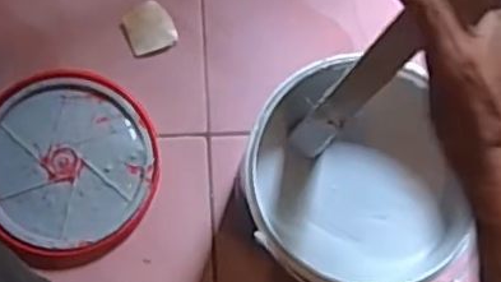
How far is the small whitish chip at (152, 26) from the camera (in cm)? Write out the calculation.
Opposite edges: (138, 3), (162, 54)
True span ≈ 5.6 cm
Apparent span = √((162 − 138)² + (54 − 3)²) = 56 px
Focal length ≈ 730 px
Depth = focal length × true span / apparent span = 730 × 5.6 / 56 = 73.0 cm
